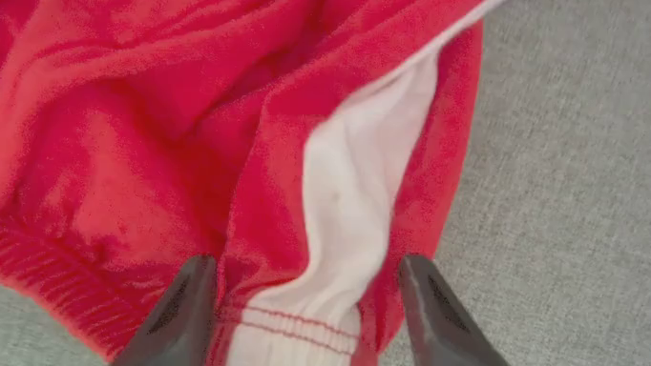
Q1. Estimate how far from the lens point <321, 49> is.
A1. 138 mm

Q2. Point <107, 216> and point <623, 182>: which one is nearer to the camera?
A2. point <107, 216>

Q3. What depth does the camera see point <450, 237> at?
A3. 154 mm

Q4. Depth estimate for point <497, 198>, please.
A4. 156 mm

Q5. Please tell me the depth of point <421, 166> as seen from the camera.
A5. 141 mm

